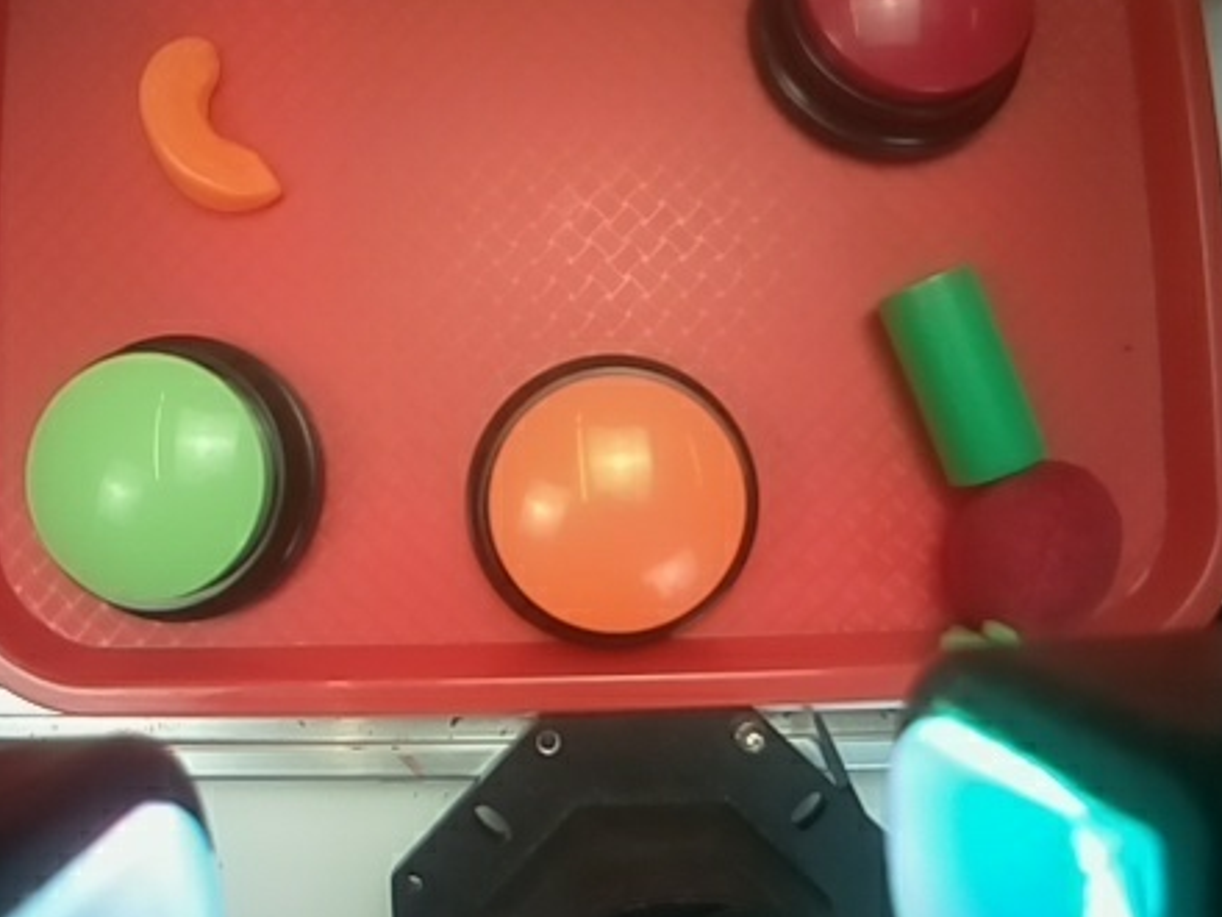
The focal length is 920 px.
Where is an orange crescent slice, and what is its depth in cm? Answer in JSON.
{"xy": [198, 129], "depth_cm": 29.8}
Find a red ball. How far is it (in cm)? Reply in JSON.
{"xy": [1034, 543], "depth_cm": 27.2}
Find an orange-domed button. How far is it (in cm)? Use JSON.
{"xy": [615, 496], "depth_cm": 26.6}
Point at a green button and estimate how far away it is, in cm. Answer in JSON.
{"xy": [165, 479], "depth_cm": 27.1}
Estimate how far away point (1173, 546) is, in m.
0.304
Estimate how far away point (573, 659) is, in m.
0.297
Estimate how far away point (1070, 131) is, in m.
0.313
